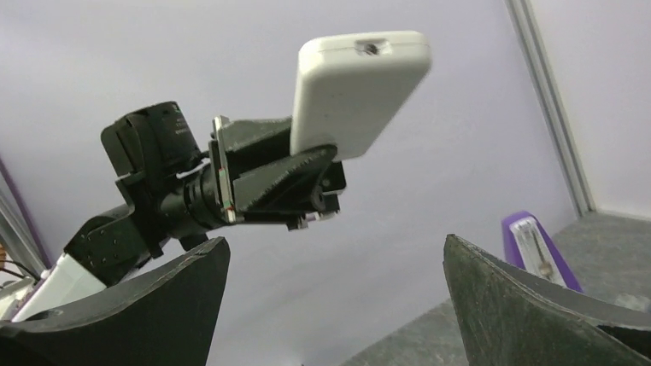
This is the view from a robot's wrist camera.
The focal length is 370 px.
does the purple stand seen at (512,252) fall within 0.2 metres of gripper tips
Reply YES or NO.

NO

